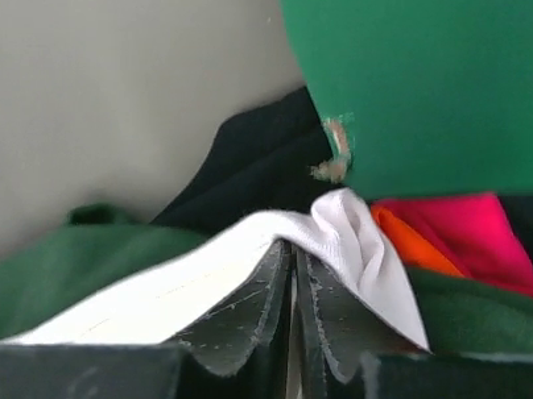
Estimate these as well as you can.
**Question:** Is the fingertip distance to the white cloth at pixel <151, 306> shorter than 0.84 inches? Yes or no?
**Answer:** no

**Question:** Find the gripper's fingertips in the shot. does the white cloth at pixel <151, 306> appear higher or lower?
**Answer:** lower

